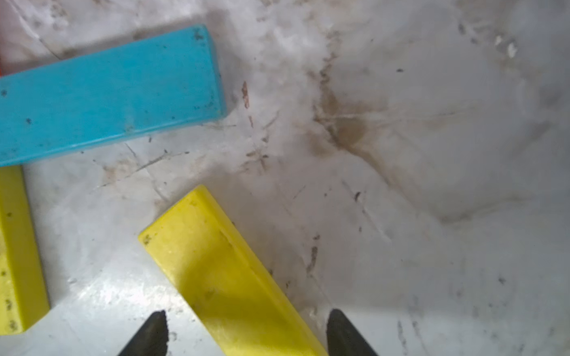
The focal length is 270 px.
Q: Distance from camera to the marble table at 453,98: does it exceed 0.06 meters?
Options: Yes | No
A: Yes
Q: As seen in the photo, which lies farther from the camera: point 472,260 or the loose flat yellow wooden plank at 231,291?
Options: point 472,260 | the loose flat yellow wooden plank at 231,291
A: point 472,260
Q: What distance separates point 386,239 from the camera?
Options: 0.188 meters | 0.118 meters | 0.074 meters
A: 0.118 meters
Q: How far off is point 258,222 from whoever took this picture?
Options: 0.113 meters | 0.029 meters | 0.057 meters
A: 0.113 meters
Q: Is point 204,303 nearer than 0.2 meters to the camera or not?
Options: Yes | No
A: Yes
